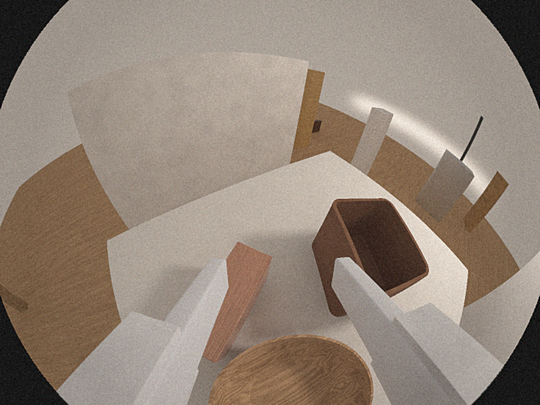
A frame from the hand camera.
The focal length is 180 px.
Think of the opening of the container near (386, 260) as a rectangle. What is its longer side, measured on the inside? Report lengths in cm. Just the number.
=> 14
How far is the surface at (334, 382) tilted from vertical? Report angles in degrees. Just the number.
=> 53
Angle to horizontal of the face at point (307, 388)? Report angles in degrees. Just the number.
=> 0
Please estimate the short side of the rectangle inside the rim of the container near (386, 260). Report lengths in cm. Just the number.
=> 12
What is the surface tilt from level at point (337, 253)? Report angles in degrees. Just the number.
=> 90
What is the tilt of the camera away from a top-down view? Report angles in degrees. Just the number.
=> 45
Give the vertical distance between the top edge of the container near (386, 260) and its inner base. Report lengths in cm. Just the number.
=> 11
